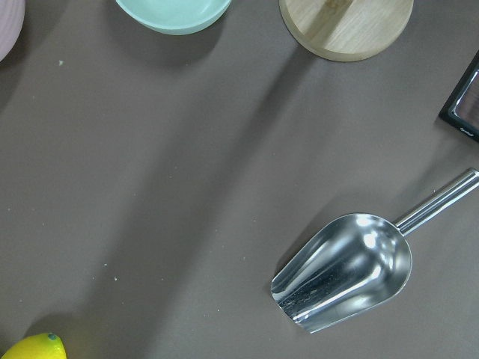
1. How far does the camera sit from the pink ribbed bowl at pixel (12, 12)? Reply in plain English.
It's roughly 0.323 meters from the lens.
